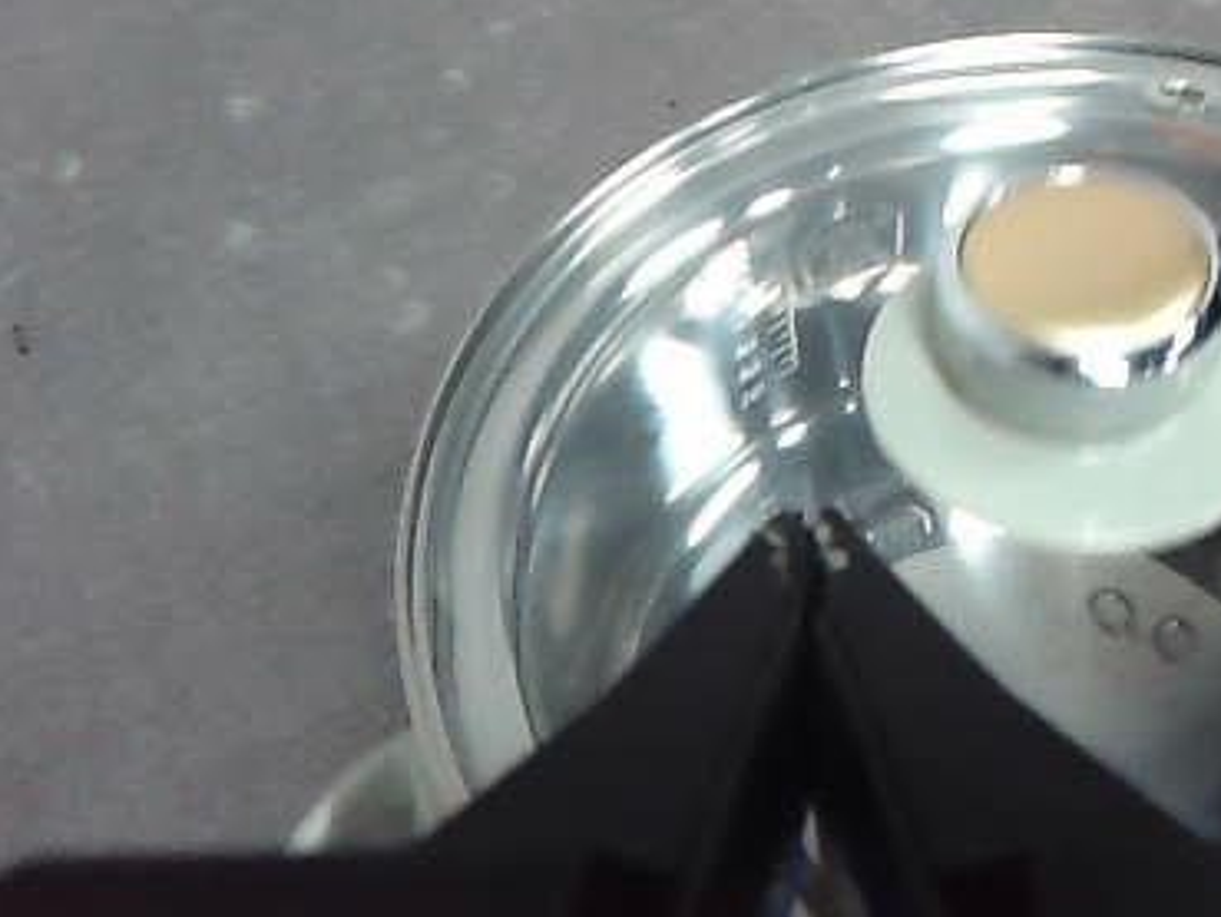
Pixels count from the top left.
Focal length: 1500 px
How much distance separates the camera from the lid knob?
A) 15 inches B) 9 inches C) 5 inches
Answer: B)
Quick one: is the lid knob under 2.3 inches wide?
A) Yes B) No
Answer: A)
